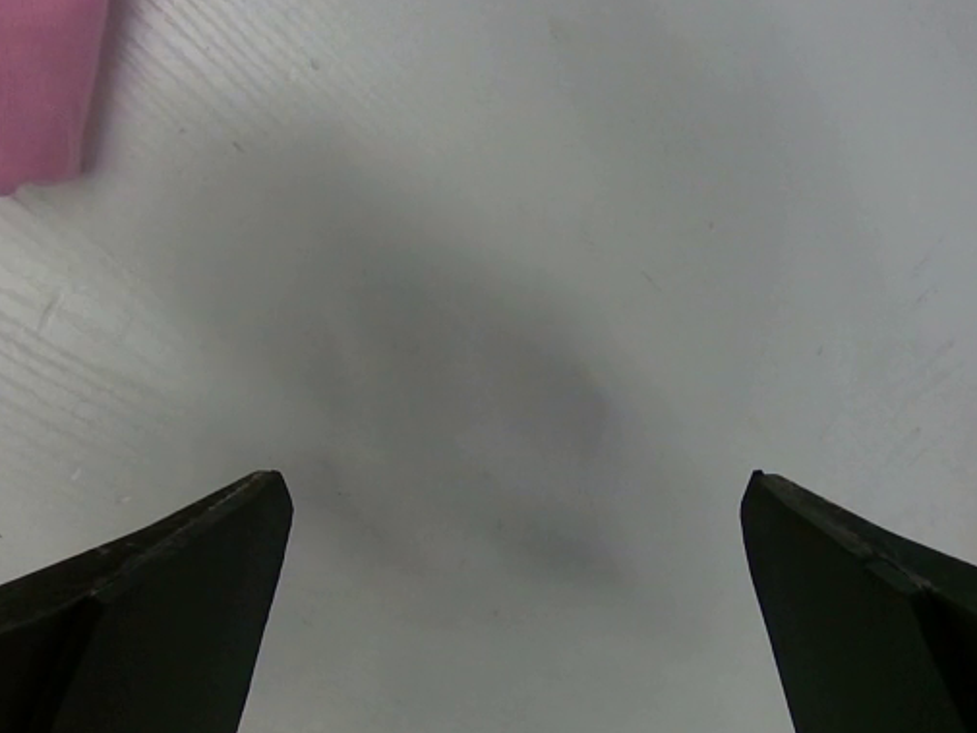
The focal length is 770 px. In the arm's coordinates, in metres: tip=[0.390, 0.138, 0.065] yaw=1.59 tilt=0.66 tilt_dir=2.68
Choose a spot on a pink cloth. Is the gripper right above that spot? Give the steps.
Pink cloth: pixel (2, 0)
Going straight down, the gripper lands at: (437, 402)
Offset right in the picture: about -0.081 m
Offset up in the picture: about 0.091 m
Picture right, in the arm's axes = (cos(yaw), sin(yaw)) = (cos(1.59), sin(1.59)) = (-0.019, 1.000)
Picture up, in the arm's axes = (-sin(yaw), cos(yaw)) = (-1.000, -0.019)
Move = offset right * picture right + offset up * picture up = -0.081 * (-0.019, 1.000) + 0.091 * (-1.000, -0.019) = (-0.089, -0.083) m
New position = tip + move = (0.390, 0.138) + (-0.089, -0.083) = (0.301, 0.055) m
Distance to move = sqrt((-0.089)^2 + (-0.083)^2) = 0.122 m
Lined up (within 0.02 m)? 0.122 >= 0.02, so no
